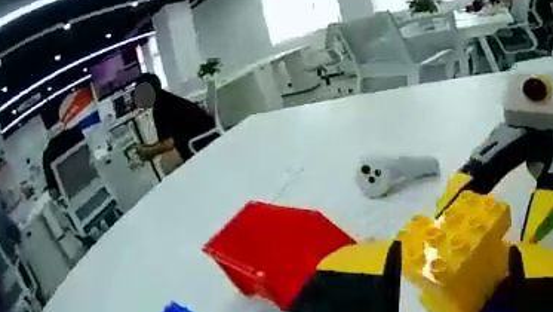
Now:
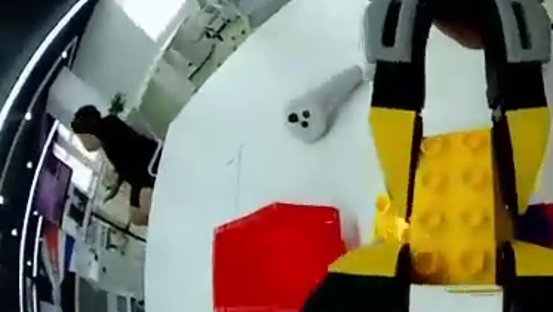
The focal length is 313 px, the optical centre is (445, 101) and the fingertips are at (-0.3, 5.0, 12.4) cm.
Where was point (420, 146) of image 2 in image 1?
[463, 198]
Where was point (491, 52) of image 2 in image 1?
[543, 171]
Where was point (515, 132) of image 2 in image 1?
[534, 203]
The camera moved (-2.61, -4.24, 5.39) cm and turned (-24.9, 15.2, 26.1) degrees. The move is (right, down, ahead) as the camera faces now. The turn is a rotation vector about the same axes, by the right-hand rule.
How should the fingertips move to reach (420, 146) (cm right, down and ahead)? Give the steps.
Same point in image 1: (463, 198)
Lens distortion: small
Without the rotation = (463, 198) rotated by (24.9, -15.2, -26.1) degrees = (391, 64)
Disparity in y = 64 − 146 = -82 px
Pixels from centre = 64 − 101 = -37 px
Depth = (focal length × move down − pixels from centre × move ahead) / disparity = (313 × (-4.24) − (-37) × 5.39) / (-82) = (-1327.12 − (-199.43)) / (-82) = -1127.69 / (-82) = 13.8 cm
Right of the camera = (x − centre x) × depth / focal length = (420 − 445) × 13.8 / 313 = -1.1 cm
Down from the camera = (y − centre y) × depth / focal length = (146 − 101) × 13.8 / 313 = 2.0 cm
Offset = (right, down, depth) − fingertips = (-1.1, 2.0, 13.8) − (-0.3, 5.0, 12.4) = (-0.8, -3.0, 1.4) cm
If I closed now, would that point be between the fingertips? no
